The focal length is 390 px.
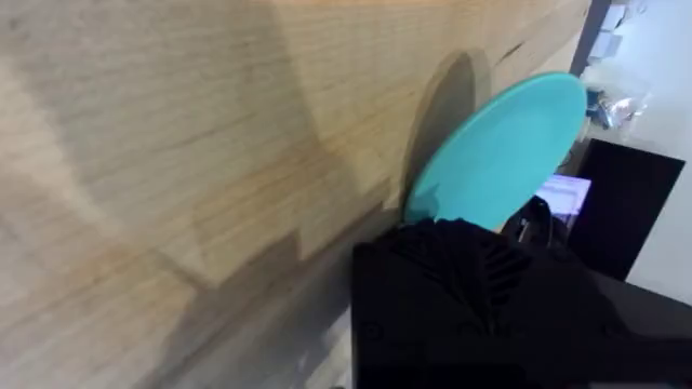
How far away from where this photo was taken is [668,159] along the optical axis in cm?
170.5

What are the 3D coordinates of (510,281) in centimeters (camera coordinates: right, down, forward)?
(6.1, 3.0, 14.4)

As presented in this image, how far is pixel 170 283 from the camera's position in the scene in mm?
84

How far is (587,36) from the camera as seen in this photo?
163.2 cm

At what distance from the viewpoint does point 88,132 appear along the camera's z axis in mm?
61

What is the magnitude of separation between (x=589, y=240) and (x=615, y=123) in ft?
1.862

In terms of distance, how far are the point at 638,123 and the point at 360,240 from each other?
7.234ft

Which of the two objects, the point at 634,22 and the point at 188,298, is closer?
the point at 188,298

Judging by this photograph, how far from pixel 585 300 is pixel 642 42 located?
218.7cm

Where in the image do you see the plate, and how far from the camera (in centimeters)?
[500,143], 18.8 centimeters

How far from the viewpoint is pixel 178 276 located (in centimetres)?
8.6

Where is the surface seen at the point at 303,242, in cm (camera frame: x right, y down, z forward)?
(-1.2, 1.4, 12.3)

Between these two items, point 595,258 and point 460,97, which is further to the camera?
point 595,258

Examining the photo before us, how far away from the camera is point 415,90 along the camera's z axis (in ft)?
0.501

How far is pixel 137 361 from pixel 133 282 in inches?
0.80

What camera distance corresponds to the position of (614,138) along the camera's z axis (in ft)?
6.173

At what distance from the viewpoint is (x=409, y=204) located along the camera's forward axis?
17.2 centimetres

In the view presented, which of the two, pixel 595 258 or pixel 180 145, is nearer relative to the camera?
pixel 180 145
